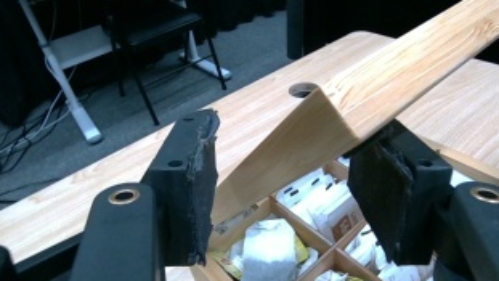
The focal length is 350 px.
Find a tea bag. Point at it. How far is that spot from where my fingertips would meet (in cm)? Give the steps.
Where the fingertips would meet: at (291, 152), depth ≈ 11.2 cm
Tea bag: at (270, 262), depth ≈ 24.9 cm
Ahead = object depth - fingertip depth = 24.9 - 11.2 = 13.7 cm
Right of the fingertips ≈ -0.3 cm
Down from the fingertips ≈ 8.1 cm
Distance = √(ahead² + right² + down²) = √(13.7² + (-0.3)² + 8.1²) = 15.9 cm
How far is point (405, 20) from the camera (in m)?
1.09
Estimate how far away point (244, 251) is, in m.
0.26
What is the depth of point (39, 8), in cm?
178.1
